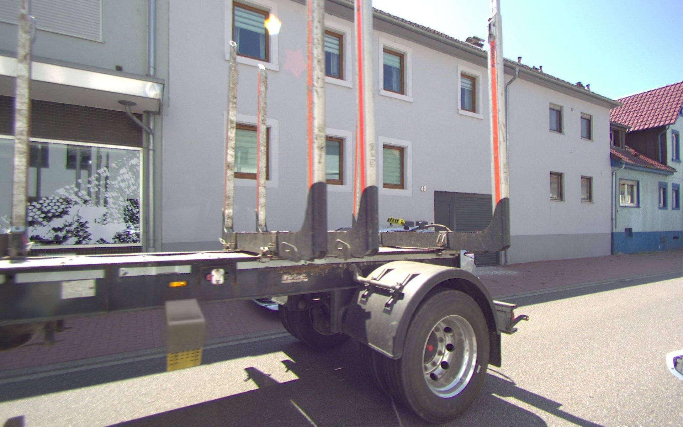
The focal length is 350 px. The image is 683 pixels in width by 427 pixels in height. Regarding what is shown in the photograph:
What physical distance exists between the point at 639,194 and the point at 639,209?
75cm

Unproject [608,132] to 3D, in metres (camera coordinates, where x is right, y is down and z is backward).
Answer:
(14.58, -4.43, -19.31)

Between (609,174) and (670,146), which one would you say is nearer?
(609,174)

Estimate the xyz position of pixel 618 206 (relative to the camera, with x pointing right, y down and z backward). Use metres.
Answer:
(13.67, -0.44, -17.44)

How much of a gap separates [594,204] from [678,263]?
3.87 meters

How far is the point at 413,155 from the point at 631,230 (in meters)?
21.2

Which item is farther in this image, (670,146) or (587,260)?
(670,146)

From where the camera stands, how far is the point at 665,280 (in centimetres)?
931

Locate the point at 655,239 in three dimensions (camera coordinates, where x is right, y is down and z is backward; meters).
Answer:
(17.50, 1.26, -19.70)

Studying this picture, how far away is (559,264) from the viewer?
1187 cm

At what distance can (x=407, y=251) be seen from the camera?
2.83 meters

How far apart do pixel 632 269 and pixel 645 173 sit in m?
11.1

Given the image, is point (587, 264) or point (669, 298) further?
point (587, 264)

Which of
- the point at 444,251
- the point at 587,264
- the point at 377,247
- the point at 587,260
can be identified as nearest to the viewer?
the point at 377,247

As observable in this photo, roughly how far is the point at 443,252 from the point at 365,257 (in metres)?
1.23

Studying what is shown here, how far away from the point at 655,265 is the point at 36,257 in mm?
16375

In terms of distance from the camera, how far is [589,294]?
7489 mm

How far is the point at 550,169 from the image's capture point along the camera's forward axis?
14.5 meters

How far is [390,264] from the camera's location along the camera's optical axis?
10.9ft

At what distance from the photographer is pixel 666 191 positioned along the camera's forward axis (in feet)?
66.9

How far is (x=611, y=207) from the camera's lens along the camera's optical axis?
17009 millimetres

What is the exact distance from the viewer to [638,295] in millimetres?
7338

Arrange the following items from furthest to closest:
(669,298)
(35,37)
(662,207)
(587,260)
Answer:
(662,207) > (587,260) > (669,298) > (35,37)
